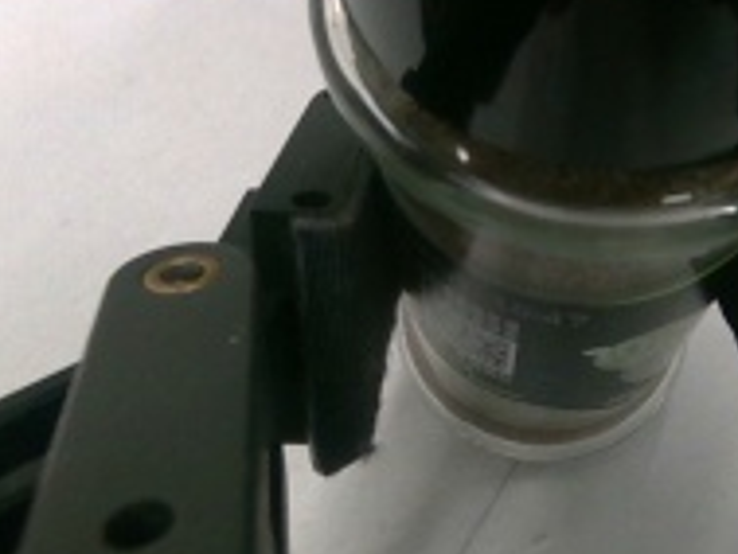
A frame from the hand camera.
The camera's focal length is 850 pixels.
* **measured depth of the point at [482, 232]:** 7.0 cm
* **depth reading for the point at [372, 493]:** 12.5 cm
* **real distance the point at [677, 395] to the point at [372, 493]:** 4.8 cm
* **deeper of the point at [677, 395] and the point at [654, 154]:** the point at [677, 395]
